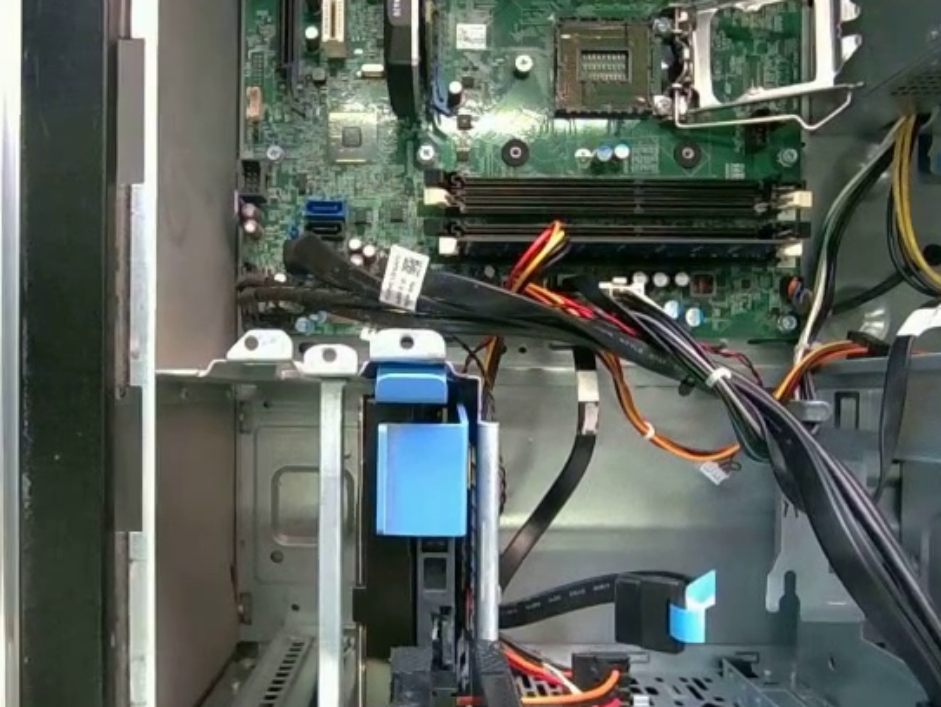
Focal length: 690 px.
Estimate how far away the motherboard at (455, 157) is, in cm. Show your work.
Actual size ≈ 24.2 cm
Opposite edges: (242, 157), (801, 157)
Size in the image = 801 - 242 = 559 px
Distance from the camera = focal length × actual size / size in the image = 690 × 24.2 / 559 = 29.9 cm
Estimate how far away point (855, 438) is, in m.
0.25
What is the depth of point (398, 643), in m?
0.17
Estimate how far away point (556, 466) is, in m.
0.32
